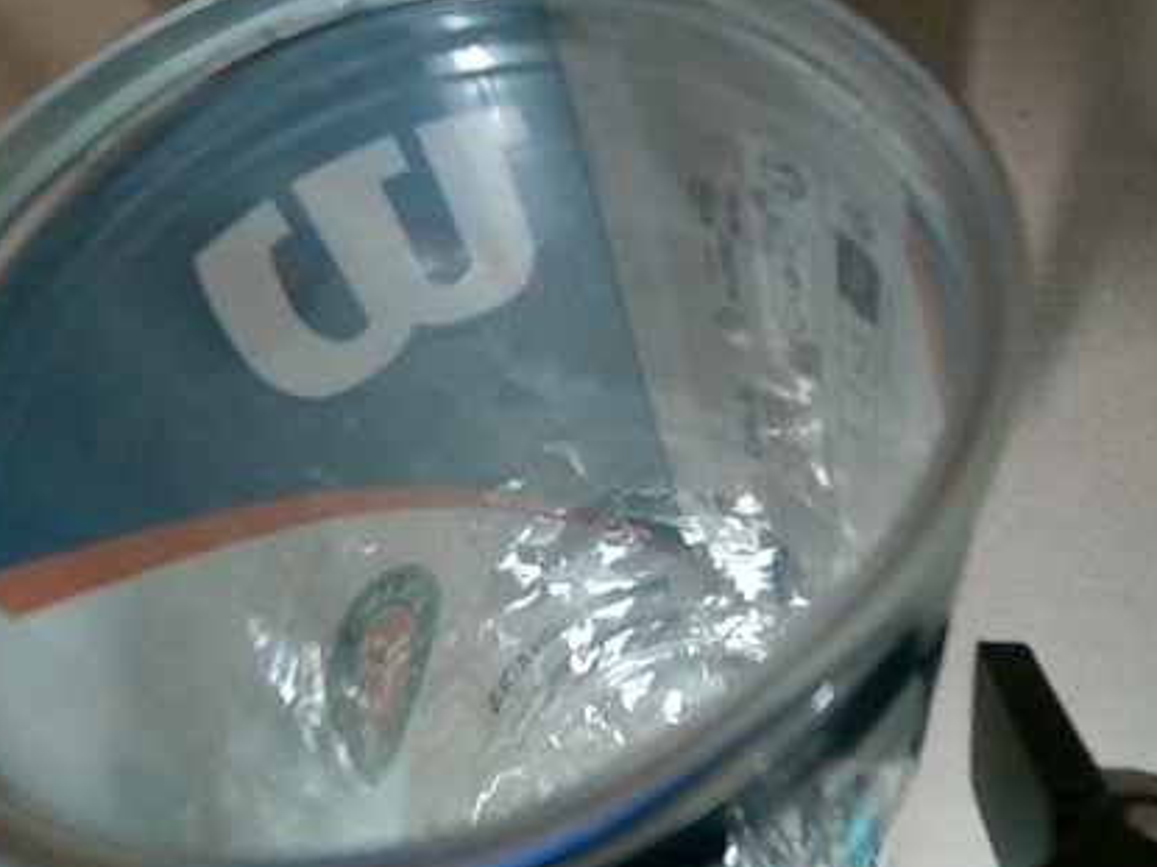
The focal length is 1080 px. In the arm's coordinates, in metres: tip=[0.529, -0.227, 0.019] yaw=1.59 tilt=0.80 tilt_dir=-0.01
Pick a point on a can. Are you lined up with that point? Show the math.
Can: pixel (416, 436)
Going straight down, the gripper lands at: (665, 651)
Gap right in the image ≈ -0.028 m
Gap up in the image ≈ 0.054 m
Image right, in the arm's axes = (cos(yaw), sin(yaw)) = (cos(1.59), sin(1.59)) = (-0.019, 1.000)
Image up, in the arm's axes = (-sin(yaw), cos(yaw)) = (-1.000, -0.019)
Move = gap right × image right + gap up × image up = -0.028 × (-0.019, 1.000) + 0.054 × (-1.000, -0.019) = (-0.053, -0.029) m
Goal = tip + move = (0.529, -0.227) + (-0.053, -0.029) = (0.476, -0.256) m
Distance to move = √((-0.053)² + (-0.029)²) = 0.060 m
Lined up (within 0.02 m)? 0.060 ≥ 0.02, so no
